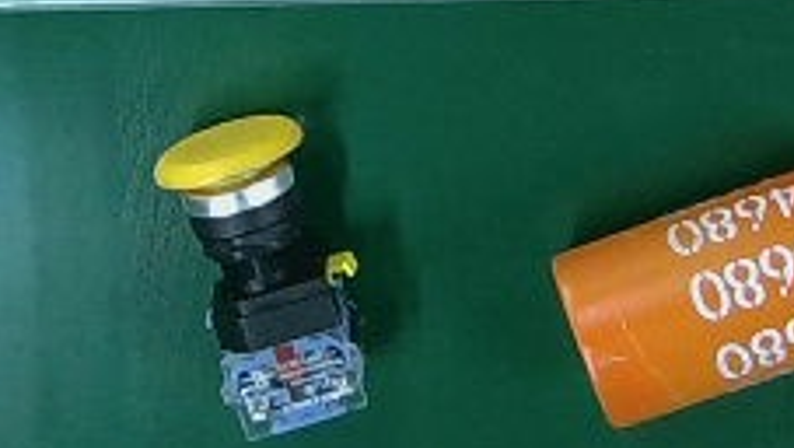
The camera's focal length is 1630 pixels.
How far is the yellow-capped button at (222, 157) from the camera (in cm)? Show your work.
Actual size: about 4.0 cm
Edges: (155, 180), (301, 131)
Size in the image = sqrt((301 - 155)^2 + (180 - 131)^2) = 154 px
Depth = focal length * actual size / size in the image = 1630 * 4.0 / 154 = 42.3 cm
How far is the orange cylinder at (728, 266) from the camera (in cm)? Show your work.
Actual size: about 4.7 cm
Edges: (707, 202), (765, 378)
Size in the image = sqrt((765 - 707)^2 + (378 - 202)^2) = 185 px
Depth = focal length * actual size / size in the image = 1630 * 4.7 / 185 = 41.4 cm
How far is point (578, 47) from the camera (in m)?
0.42
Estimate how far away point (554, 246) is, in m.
0.43
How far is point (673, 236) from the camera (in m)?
0.41
